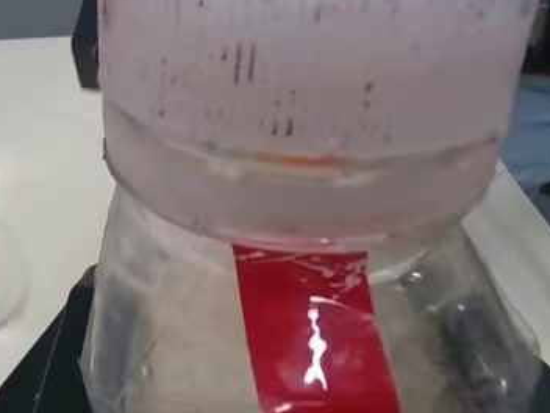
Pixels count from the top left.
**Question:** Point 285,240: more than 9 centimetres from the lens or not? Return a boolean.
**Answer:** False

**Question:** Point 499,104: more than 3.5 centimetres from the lens or not? Return a boolean.
**Answer:** True

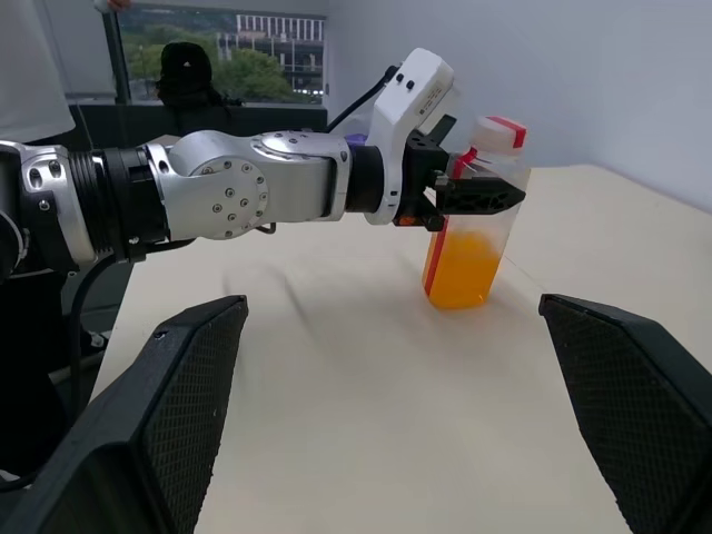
**Question:** Point 658,402: more than 20 centimetres from the lens or not? Return a boolean.
**Answer:** False

**Question:** The bottle @ 473,228: more than 10 centimetres from the lens or not? Return a boolean.
**Answer:** True

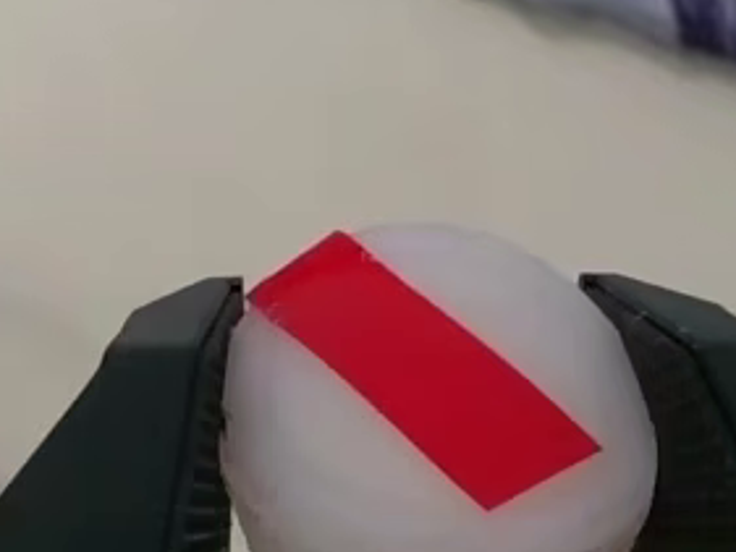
**Question:** The cap @ 433,459: more than 10 centimetres from the lens or not? Return a boolean.
**Answer:** False

**Question:** Point 336,459: more than 20 centimetres from the lens or not? Return a boolean.
**Answer:** False

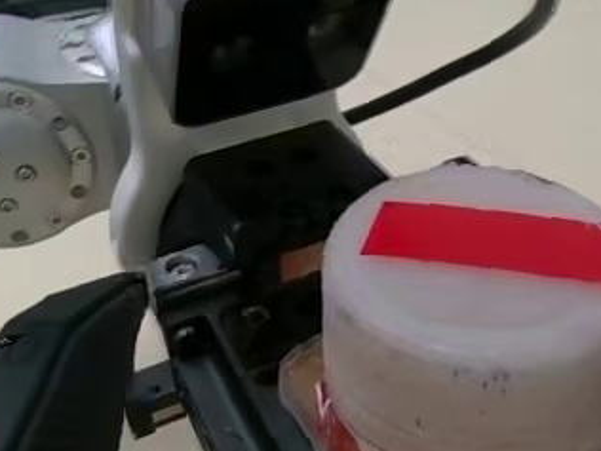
**Question:** The pale cap @ 476,311: more than 10 centimetres from the lens or not? Return a boolean.
**Answer:** False

**Question:** Point 149,394: more than 33 centimetres from the lens or not? Return a boolean.
**Answer:** False

